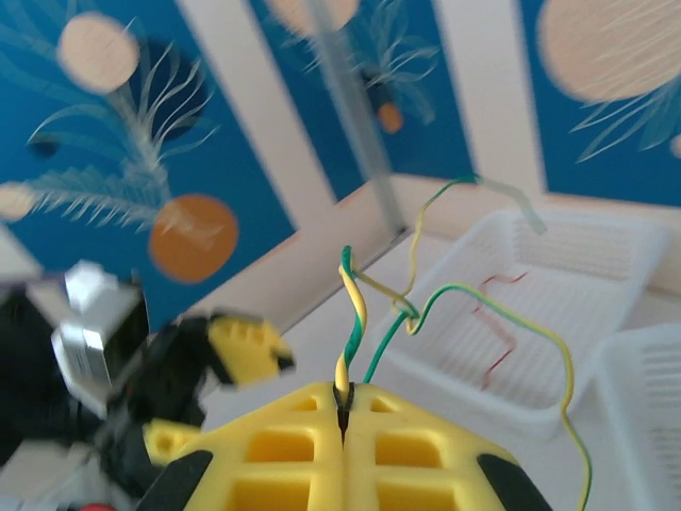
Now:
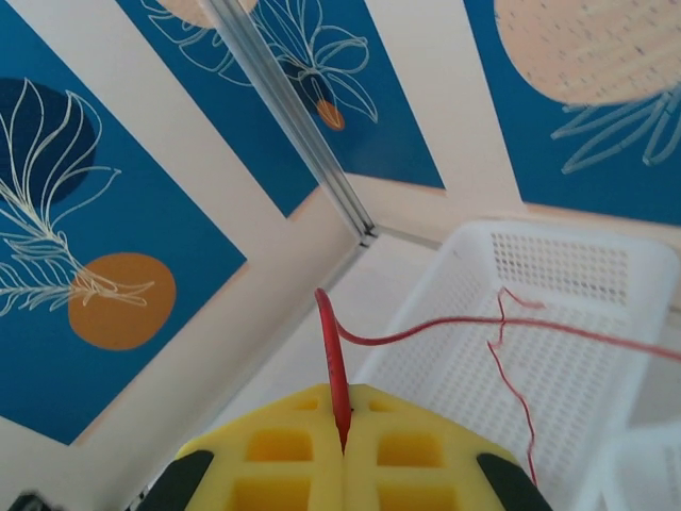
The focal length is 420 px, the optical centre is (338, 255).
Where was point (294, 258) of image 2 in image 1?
[335, 240]
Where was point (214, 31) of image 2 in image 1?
[309, 39]
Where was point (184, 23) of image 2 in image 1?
[287, 30]
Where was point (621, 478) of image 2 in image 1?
[610, 360]
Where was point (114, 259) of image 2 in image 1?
[197, 198]
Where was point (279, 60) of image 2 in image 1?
[359, 67]
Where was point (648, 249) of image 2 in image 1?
[643, 227]
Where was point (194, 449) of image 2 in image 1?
on the gripper
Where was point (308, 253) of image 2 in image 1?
[347, 240]
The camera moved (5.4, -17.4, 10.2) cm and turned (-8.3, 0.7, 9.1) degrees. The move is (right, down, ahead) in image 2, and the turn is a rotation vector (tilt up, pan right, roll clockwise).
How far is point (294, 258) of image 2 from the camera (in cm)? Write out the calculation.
Same point in image 1: (335, 240)
Lens distortion: small
With the camera's turn undone = (335, 240) rotated by (8.3, -0.7, -9.1) degrees = (323, 180)
Parallax in y = 180 - 258 = -78 px
Pixels from centre = 180 - 255 = -75 px
Depth = (focal length · move down - pixels from centre · move ahead) / parallax = (420 · (-17.4) - (-75) · 10.2) / (-78) = (-7308 - (-765)) / (-78) = -6543 / (-78) = 83.9 cm
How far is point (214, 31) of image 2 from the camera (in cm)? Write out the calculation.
Same point in image 1: (309, 39)
Lens distortion: small
With the camera's turn undone = (309, 39) rotated by (8.3, -0.7, -9.1) degrees = (259, -36)
Parallax in y = -36 - 31 = -67 px
Pixels from centre = -36 - 255 = -291 px
Depth = (focal length · move down - pixels from centre · move ahead) / parallax = (420 · (-17.4) - (-291) · 10.2) / (-67) = (-7308 - (-2968.2)) / (-67) = -4339.8 / (-67) = 64.8 cm
